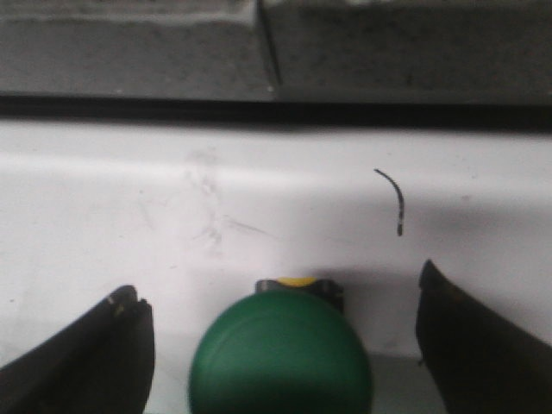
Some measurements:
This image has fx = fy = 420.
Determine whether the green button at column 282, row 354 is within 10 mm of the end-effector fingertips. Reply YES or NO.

NO

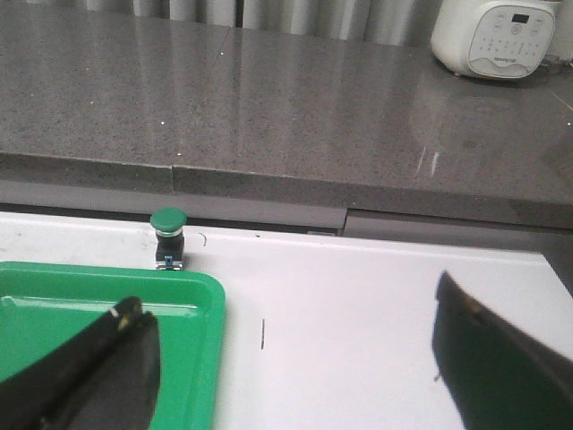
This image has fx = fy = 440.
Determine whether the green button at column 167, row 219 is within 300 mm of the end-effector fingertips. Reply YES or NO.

NO

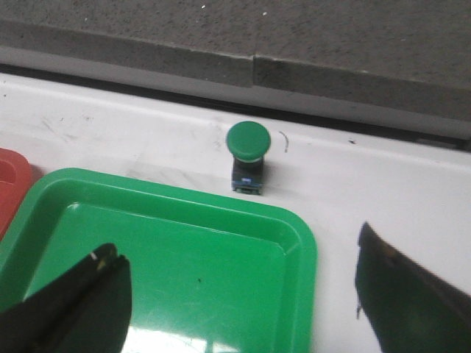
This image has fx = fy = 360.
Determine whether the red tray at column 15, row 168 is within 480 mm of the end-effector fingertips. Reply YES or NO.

YES

